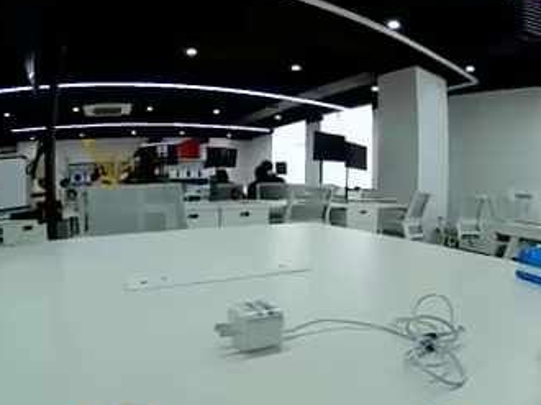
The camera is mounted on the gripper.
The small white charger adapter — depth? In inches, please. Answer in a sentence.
From where the picture was taken, the small white charger adapter is about 11.1 inches away.
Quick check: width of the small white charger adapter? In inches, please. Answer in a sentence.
In reality, the small white charger adapter is 2.2 inches wide.
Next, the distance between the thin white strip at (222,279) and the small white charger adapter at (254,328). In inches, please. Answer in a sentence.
From the thin white strip to the small white charger adapter it is 9.8 inches.
